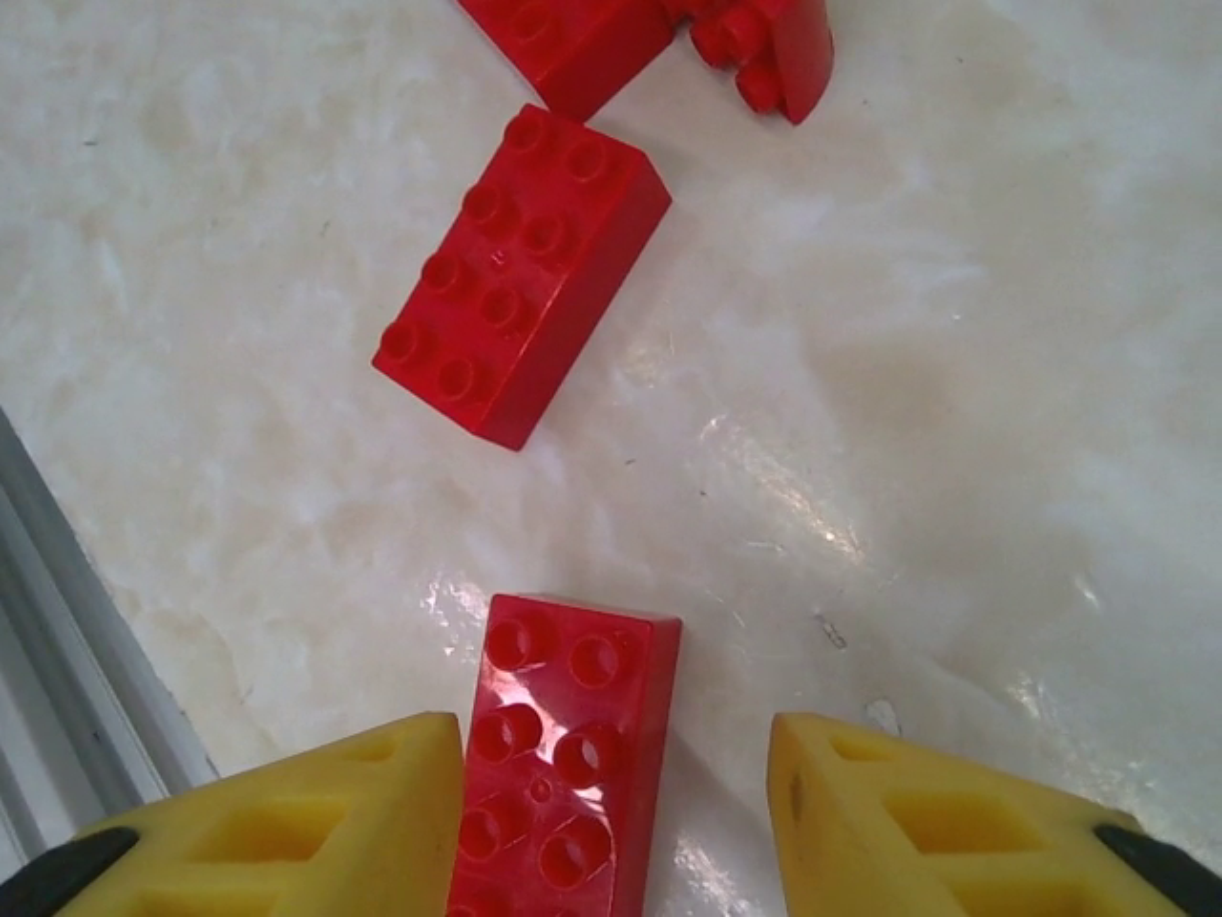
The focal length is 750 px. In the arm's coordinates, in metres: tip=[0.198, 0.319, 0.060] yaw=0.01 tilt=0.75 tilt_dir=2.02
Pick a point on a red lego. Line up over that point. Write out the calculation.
Red lego: pixel (564, 765)
Spot straight below the gripper: (713, 710)
Offset right in the image ≈ -0.020 m
Offset up in the image ≈ -0.008 m
Image right, in the arm's axes = (cos(yaw), sin(yaw)) = (cos(0.01), sin(0.01)) = (1.000, 0.010)
Image up, in the arm's axes = (-sin(yaw), cos(yaw)) = (-0.010, 1.000)
Move = offset right · image right + offset up · image up = -0.020 · (1.000, 0.010) + (-0.008) · (-0.010, 1.000) = (-0.020, -0.008) m
Goal = tip + move = (0.198, 0.319) + (-0.020, -0.008) = (0.178, 0.311) m
Distance to move = √((-0.020)² + (-0.008)²) = 0.022 m
Lined up to begin with (within 0.02 m)? 0.022 ≥ 0.02, so no
